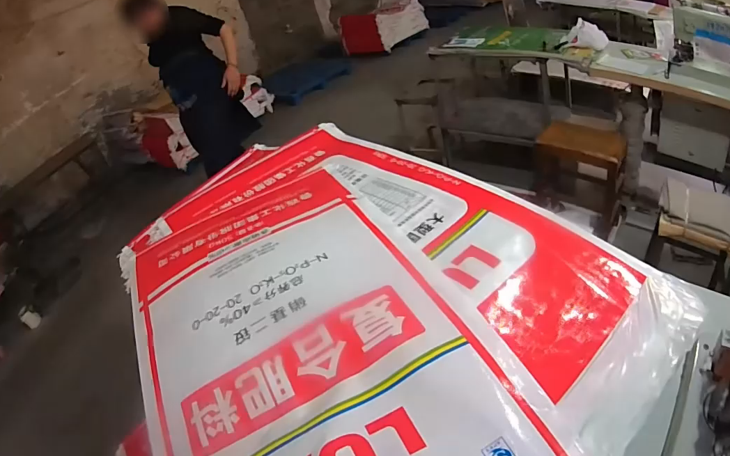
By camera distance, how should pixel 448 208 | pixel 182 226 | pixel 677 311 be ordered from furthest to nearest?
pixel 182 226, pixel 448 208, pixel 677 311

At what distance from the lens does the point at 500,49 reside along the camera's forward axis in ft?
6.00

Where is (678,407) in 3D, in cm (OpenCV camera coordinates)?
(44.2, 22.8, 43.5)

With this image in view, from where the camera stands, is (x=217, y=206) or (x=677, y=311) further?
(x=217, y=206)

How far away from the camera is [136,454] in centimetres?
105.5

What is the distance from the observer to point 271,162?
1194mm

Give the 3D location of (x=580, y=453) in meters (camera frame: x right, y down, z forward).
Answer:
(0.283, 0.276, 0.440)

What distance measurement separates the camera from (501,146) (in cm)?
232.4

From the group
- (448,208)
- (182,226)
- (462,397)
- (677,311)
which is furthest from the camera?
(182,226)

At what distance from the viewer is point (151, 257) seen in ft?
3.05

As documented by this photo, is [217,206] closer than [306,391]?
No

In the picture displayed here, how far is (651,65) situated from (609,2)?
1.74 meters

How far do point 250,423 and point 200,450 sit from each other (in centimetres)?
9.3

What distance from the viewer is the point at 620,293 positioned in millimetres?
615

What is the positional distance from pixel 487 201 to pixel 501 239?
114 millimetres

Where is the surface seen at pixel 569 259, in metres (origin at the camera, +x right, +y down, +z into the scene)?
(0.354, 0.046, 0.679)

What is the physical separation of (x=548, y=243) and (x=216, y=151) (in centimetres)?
203.8

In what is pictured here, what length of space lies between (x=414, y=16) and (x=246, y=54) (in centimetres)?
216.9

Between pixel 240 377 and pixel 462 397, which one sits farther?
pixel 240 377

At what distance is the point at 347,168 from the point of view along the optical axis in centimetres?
105.6

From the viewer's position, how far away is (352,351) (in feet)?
1.95

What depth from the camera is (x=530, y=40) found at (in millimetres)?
1834

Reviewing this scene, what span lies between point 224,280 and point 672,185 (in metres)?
1.33
